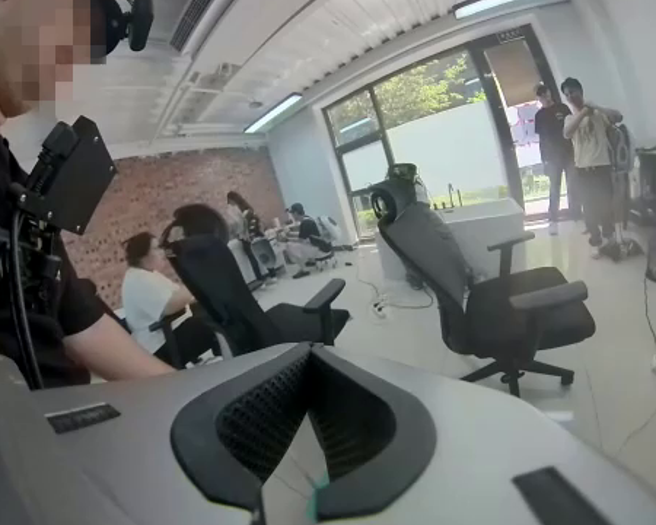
For this image, determine the depth of pixel (x=311, y=44). (in m) Approx. 2.63m.
How far do you reckon pixel (x=473, y=131) is from pixel (x=427, y=168) in m? Approx. 1.22m.
How much farther away does pixel (x=328, y=190) sit than pixel (x=427, y=168) in m? Approx. 1.12m.
depth of pixel (x=473, y=131)
(in m) Approx. 3.56m.
Would you say pixel (x=318, y=133) or pixel (x=436, y=124) is farther from the camera? Pixel (x=318, y=133).
What distance is pixel (x=354, y=31) from the camera at in m? Approx. 2.52m.
